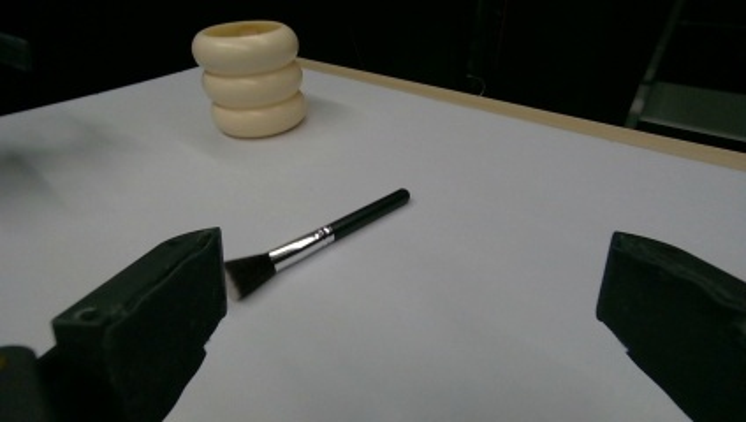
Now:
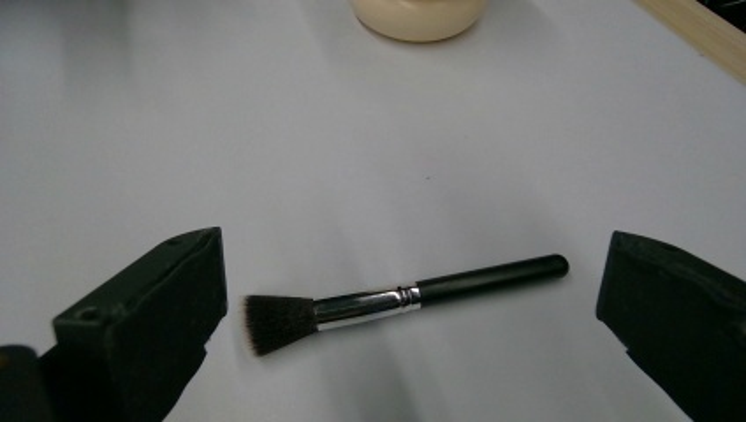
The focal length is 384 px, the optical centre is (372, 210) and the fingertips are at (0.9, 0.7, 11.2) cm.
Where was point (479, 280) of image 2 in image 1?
[362, 212]
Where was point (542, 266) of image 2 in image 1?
[394, 196]
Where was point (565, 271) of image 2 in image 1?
[408, 196]
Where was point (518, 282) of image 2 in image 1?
[383, 208]
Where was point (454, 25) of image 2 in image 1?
[291, 119]
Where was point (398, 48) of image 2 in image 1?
[256, 142]
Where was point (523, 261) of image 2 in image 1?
[383, 197]
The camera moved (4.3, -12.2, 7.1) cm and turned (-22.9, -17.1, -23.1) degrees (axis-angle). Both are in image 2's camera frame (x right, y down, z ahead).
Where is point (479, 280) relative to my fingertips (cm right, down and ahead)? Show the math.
In image 1: (362, 212)
Lens distortion: small
With the camera's turn undone = (362, 212) rotated by (22.9, 17.1, 23.1) degrees = (516, 71)
Disparity in y = 71 − 280 = -209 px
Pixels from centre = 71 − 210 = -139 px
Depth = (focal length × move down − pixels from centre × move ahead) / disparity = (384 × (-12.2) − (-139) × 7.1) / (-209) = (-4684.8 − (-986.9)) / (-209) = -3697.9 / (-209) = 17.7 cm
Right of the camera = (x − centre x) × depth / focal length = (479 − 372) × 17.7 / 384 = 4.9 cm
Down from the camera = (y − centre y) × depth / focal length = (280 − 210) × 17.7 / 384 = 3.2 cm
From the fingertips = (right, down, depth) − fingertips = (4.9, 3.2, 17.7) − (0.9, 0.7, 11.2) = (4.0, 2.5, 6.5) cm
Between the fingers? no
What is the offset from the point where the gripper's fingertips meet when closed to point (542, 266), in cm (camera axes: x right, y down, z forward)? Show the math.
In image 1: (394, 196)
Lens distortion: small
With the camera's turn undone = (394, 196) rotated by (22.9, 17.1, 23.1) degrees = (560, 66)
Disparity in y = 66 − 266 = -200 px
Pixels from centre = 66 − 210 = -144 px
Depth = (focal length × move down − pixels from centre × move ahead) / disparity = (384 × (-12.2) − (-144) × 7.1) / (-200) = (-4684.8 − (-1022.4)) / (-200) = -3662.4 / (-200) = 18.3 cm
Right of the camera = (x − centre x) × depth / focal length = (542 − 372) × 18.3 / 384 = 8.1 cm
Down from the camera = (y − centre y) × depth / focal length = (266 − 210) × 18.3 / 384 = 2.7 cm
From the fingertips = (right, down, depth) − fingertips = (8.1, 2.7, 18.3) − (0.9, 0.7, 11.2) = (7.2, 2.0, 7.1) cm
Between the fingers? no
